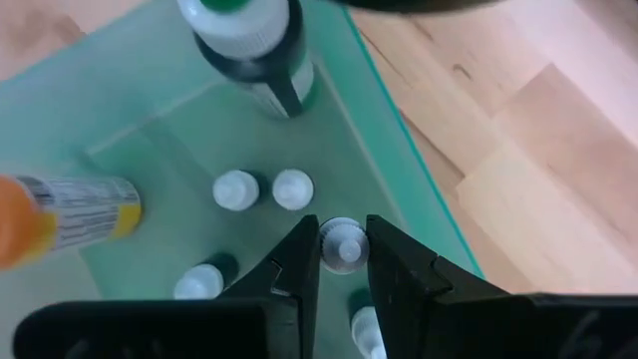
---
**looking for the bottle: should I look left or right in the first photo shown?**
Left

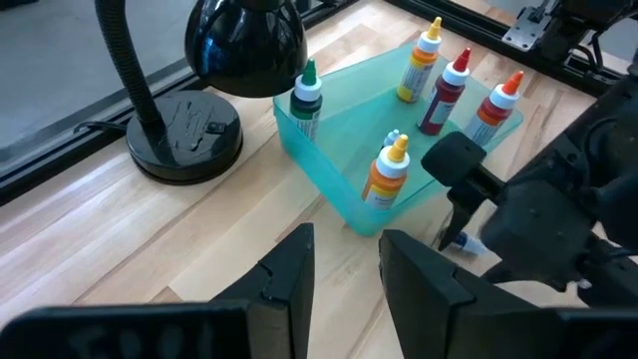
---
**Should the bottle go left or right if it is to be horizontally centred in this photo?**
Left

